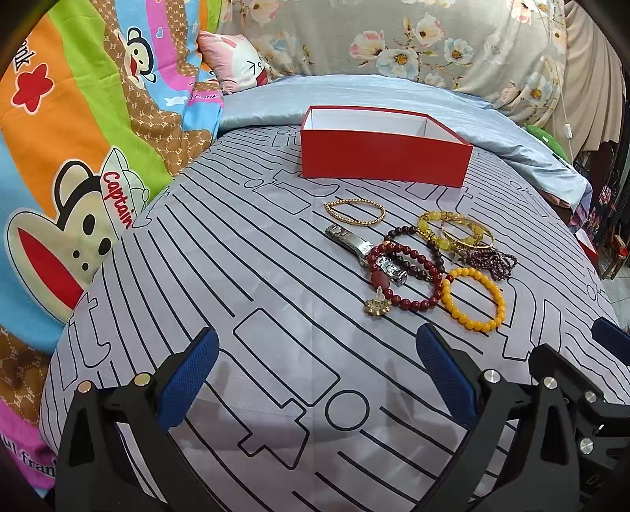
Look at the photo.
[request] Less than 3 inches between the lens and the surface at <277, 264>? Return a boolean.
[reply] false
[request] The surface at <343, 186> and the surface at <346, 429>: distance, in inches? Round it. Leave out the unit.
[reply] 10
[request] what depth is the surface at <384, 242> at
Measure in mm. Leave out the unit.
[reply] 209
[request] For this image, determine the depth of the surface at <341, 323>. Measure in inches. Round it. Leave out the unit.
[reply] 6
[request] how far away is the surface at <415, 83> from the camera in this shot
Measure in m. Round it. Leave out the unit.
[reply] 0.92
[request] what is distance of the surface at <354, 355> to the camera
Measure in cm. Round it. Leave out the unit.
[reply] 14
